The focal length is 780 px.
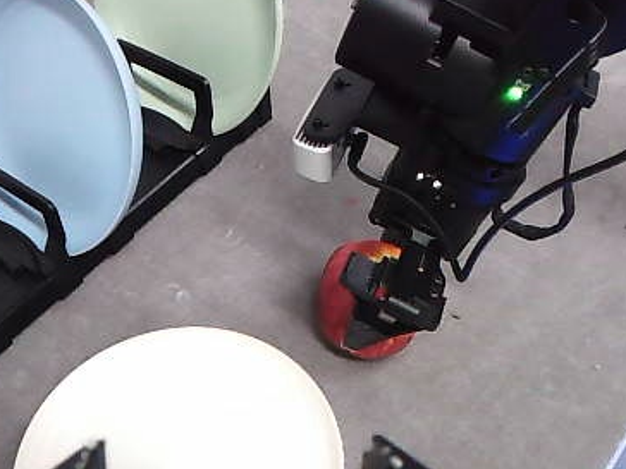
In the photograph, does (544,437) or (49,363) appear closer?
(544,437)

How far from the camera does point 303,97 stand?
730 millimetres

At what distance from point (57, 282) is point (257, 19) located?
0.25 m

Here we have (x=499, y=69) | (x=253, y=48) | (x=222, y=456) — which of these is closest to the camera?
(x=499, y=69)

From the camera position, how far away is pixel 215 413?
49.9 cm

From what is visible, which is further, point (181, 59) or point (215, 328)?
point (181, 59)

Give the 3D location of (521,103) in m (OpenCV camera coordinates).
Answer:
(0.094, -0.059, 0.375)

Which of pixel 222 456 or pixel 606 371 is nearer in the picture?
pixel 222 456

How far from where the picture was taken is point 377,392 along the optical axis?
52.0 cm

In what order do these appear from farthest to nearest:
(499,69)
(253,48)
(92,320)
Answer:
1. (253,48)
2. (92,320)
3. (499,69)

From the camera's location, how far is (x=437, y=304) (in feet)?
1.50

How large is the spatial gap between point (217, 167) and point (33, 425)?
28.0cm

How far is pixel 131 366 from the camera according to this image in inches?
20.20

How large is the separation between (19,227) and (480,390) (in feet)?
1.18

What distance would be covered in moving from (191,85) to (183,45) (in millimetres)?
49

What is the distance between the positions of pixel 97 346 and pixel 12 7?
0.25 metres

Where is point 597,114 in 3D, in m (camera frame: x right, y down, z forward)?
(0.237, -0.099, 0.698)

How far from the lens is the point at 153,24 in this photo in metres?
0.66

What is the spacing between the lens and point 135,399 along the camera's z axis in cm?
50.4

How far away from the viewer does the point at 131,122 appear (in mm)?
513

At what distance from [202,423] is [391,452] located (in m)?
0.39

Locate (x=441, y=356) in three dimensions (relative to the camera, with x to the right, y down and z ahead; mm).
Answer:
(87, 84, 538)

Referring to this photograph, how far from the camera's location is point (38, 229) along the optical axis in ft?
1.90
